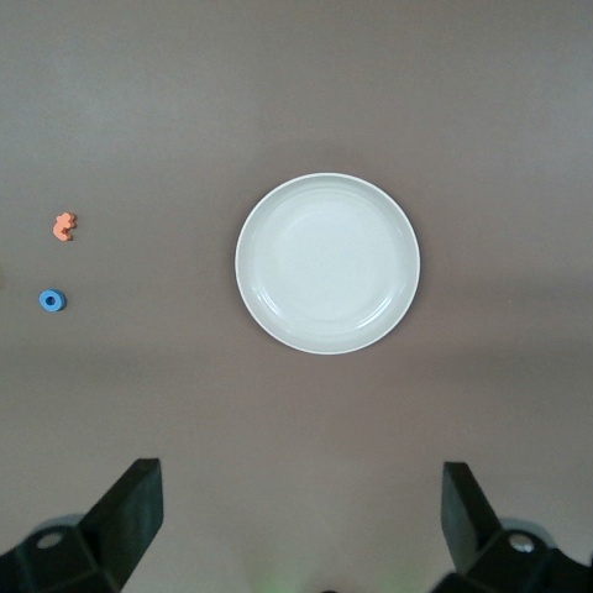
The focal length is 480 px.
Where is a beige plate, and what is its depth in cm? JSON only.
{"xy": [329, 262], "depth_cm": 53.6}
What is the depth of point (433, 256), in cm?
53.6
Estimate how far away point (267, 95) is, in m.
0.496
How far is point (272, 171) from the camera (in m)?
0.515
